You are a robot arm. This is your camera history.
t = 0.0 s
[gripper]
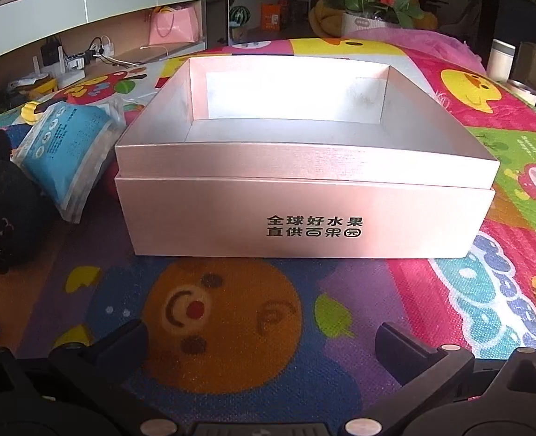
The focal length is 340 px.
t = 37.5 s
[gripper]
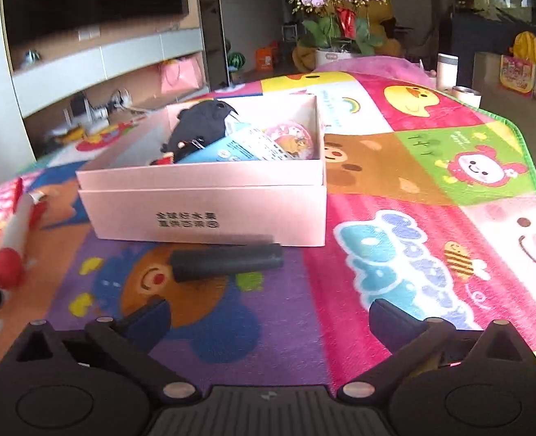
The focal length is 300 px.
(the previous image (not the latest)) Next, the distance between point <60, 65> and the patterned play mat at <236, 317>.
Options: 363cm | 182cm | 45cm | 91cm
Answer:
182cm
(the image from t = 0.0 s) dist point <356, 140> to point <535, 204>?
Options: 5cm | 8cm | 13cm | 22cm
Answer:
22cm
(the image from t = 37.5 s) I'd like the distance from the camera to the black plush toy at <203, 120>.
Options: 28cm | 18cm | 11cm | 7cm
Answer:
28cm
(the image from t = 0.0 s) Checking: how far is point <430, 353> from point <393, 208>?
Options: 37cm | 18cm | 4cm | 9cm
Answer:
9cm
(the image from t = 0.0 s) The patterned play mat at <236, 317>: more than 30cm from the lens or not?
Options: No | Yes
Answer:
No
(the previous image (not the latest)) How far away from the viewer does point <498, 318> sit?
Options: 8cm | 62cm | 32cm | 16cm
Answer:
16cm
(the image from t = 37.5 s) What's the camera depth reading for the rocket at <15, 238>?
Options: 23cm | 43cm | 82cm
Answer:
23cm
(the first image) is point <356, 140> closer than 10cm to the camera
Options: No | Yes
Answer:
No
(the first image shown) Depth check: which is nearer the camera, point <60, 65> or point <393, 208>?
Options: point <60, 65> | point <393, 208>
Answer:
point <393, 208>
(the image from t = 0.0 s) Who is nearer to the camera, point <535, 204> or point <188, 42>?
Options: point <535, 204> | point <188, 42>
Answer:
point <535, 204>
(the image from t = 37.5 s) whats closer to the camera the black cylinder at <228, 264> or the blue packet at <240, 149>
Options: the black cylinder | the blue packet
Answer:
the black cylinder
